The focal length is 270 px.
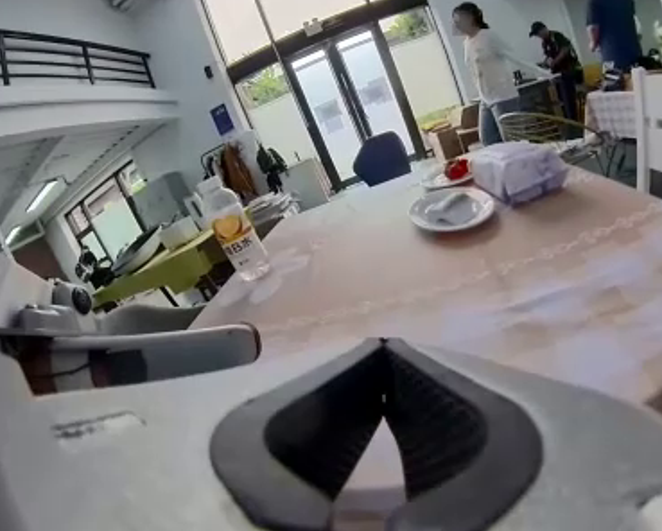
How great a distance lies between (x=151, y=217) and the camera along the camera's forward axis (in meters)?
4.401

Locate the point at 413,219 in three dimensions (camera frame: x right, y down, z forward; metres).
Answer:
(0.123, -0.066, 0.389)

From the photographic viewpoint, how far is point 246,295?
0.457 meters

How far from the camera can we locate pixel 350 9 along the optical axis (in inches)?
114.42

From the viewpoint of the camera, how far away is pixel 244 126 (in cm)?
381.7

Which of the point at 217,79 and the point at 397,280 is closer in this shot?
the point at 397,280

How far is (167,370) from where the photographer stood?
11.6cm

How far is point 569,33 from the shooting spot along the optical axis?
7.070ft

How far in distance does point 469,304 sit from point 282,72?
447.2 centimetres

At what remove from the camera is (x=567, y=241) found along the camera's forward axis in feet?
0.689

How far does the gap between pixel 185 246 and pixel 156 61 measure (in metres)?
4.412

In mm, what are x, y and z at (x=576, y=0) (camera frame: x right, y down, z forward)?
(3741, -3995, 1810)

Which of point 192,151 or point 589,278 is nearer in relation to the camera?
point 589,278

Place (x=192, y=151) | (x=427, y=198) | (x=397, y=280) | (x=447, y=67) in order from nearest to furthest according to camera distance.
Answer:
(x=397, y=280) < (x=427, y=198) < (x=447, y=67) < (x=192, y=151)

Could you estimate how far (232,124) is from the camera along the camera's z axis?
380.0 cm

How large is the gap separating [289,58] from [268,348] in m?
4.474

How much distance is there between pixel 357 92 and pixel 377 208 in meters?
3.931

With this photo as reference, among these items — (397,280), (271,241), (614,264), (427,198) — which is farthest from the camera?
(271,241)

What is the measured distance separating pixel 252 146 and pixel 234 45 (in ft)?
5.738

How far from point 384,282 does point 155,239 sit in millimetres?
1666

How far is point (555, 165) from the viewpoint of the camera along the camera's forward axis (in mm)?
262

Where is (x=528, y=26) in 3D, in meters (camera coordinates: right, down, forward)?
(2.838, -3.461, 2.306)

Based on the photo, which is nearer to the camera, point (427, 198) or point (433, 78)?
point (427, 198)
